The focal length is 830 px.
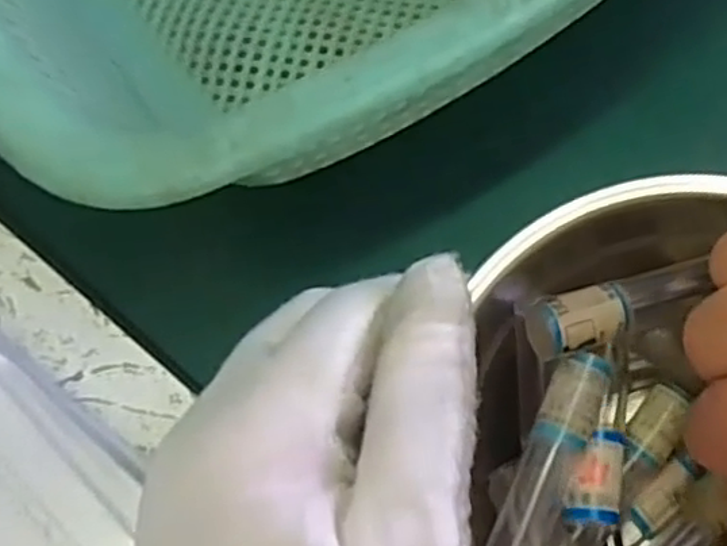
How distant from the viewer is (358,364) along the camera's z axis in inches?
7.12

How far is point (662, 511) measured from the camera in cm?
20.2

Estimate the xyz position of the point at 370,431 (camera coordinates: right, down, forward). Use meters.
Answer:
(0.003, 0.031, 0.172)

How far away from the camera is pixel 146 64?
0.265 meters

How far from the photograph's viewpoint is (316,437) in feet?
0.564

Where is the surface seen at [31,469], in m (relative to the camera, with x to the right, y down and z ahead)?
(-0.078, 0.048, 0.236)

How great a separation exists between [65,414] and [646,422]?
0.152 metres

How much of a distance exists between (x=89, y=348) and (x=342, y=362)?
0.354 feet

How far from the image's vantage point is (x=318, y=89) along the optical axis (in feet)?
0.563

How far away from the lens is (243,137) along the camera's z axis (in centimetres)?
17.5

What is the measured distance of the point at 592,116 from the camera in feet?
0.889

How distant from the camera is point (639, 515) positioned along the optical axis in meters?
0.203

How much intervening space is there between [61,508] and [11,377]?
0.125 feet

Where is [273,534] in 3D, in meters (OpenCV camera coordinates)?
(-0.014, 0.047, 0.162)

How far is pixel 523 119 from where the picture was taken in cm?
27.8
